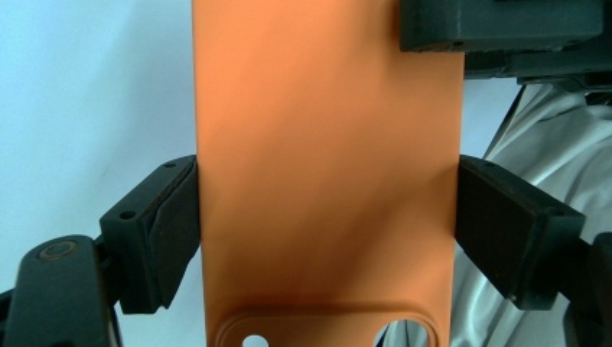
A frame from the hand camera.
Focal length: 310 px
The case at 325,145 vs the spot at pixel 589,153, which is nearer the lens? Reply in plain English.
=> The case at 325,145.
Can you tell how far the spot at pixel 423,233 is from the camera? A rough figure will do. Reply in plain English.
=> About 85 mm from the camera.
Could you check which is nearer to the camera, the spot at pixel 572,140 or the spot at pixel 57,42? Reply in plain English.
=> Going with the spot at pixel 57,42.
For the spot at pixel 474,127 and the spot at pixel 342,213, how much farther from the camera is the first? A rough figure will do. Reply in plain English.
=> 130 mm.
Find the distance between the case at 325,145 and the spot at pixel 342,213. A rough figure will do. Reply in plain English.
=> Close to 19 mm.
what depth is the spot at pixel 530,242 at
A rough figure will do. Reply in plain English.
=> About 62 mm from the camera.
